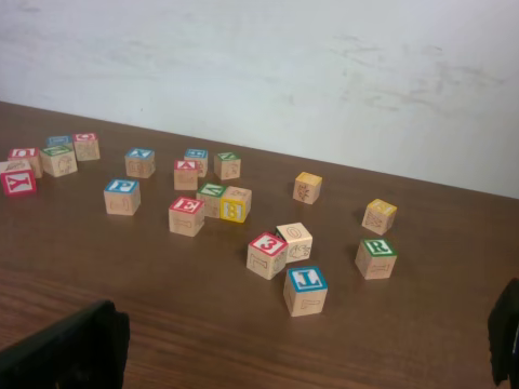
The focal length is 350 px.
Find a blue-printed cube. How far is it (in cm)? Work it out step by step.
Location: (120, 193)
Edge pixels: (122, 179), (122, 214)
Size in the image = 214 - 179 = 35 px
Physical size ~ 4.1 cm
Depth = focal length * physical size / size in the image = 350 * 4.1 / 35 = 41.0 cm
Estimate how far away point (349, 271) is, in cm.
38.0
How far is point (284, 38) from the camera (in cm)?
54.2
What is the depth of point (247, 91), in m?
0.59
